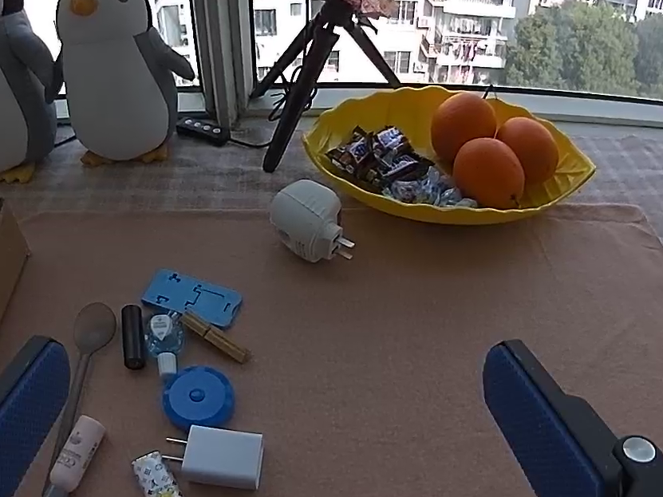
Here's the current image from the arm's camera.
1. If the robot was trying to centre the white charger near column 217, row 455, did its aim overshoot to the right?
yes
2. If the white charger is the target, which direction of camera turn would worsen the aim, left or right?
right
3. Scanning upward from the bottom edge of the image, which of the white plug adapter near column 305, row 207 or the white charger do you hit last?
the white plug adapter
